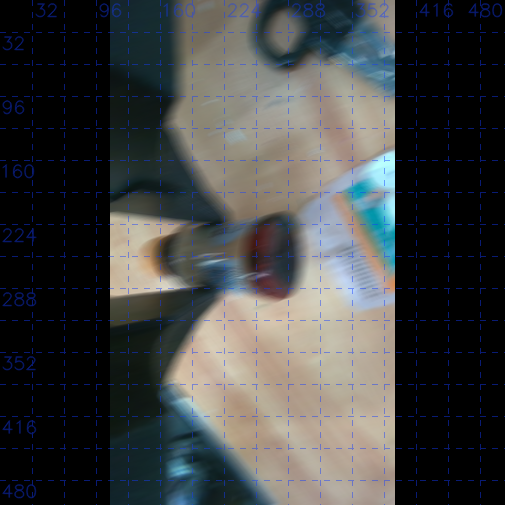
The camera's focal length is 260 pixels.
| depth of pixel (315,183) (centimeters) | 17 |
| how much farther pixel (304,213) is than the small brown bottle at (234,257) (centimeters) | 6 |
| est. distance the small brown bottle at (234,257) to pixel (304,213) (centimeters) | 8 |
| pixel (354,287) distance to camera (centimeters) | 19 |
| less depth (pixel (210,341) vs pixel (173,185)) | pixel (173,185) |
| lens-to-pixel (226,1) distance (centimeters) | 14 |
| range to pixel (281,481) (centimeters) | 31 |
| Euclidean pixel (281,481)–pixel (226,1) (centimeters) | 46 |
